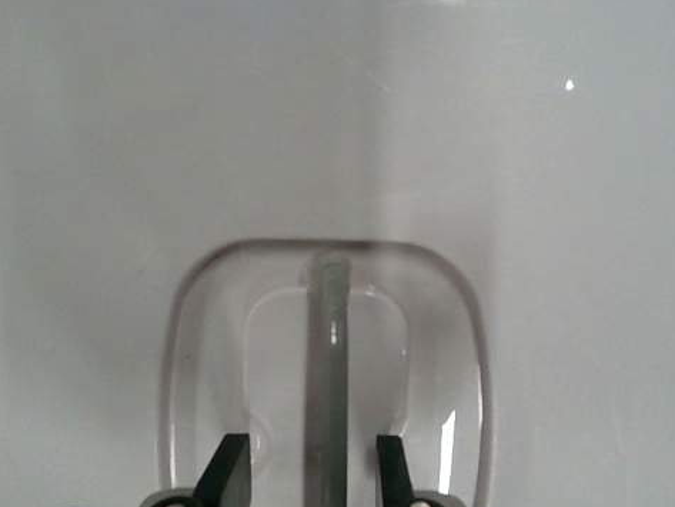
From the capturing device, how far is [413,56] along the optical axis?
0.150 meters

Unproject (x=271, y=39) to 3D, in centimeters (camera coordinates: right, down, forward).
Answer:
(-1.8, -5.8, 15.1)

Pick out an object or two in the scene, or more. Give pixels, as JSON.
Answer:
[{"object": "clear handle bar", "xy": [330, 354]}]

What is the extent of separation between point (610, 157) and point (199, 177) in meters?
0.114

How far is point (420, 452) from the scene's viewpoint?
0.535 ft

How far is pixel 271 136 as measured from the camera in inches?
6.08

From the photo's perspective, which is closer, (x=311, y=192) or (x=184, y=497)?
(x=184, y=497)

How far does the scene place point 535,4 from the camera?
14.8cm

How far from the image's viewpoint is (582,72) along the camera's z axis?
149mm

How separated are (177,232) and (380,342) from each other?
0.217ft

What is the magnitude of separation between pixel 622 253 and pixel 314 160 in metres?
0.090

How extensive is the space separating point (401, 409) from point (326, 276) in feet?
0.149

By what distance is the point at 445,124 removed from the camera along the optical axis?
152mm

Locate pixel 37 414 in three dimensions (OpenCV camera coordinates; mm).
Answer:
(-91, 49, 166)

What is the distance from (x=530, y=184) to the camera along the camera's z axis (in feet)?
0.499

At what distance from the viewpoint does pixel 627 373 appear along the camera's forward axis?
15.7 centimetres
